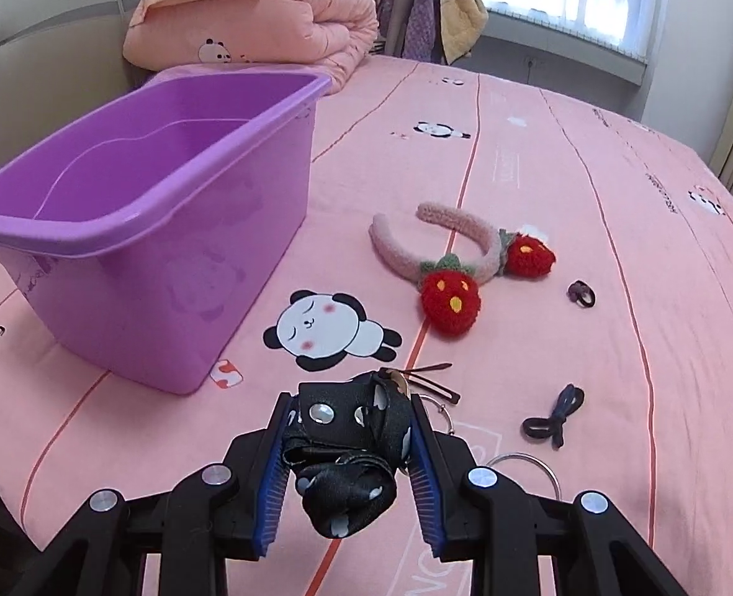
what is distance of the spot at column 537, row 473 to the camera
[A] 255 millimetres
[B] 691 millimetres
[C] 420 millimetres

A

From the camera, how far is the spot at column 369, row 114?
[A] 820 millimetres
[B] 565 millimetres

A

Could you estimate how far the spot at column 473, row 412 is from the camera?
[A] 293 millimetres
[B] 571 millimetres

A

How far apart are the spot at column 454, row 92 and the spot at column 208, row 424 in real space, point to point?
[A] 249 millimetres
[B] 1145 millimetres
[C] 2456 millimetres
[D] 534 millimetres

B

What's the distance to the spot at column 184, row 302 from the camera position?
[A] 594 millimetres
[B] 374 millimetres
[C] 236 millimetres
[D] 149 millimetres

C

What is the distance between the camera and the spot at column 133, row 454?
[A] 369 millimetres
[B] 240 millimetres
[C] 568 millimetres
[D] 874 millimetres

B

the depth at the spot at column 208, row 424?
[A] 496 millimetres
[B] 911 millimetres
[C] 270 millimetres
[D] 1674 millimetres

C

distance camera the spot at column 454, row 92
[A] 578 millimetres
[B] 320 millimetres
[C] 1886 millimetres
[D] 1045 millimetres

D

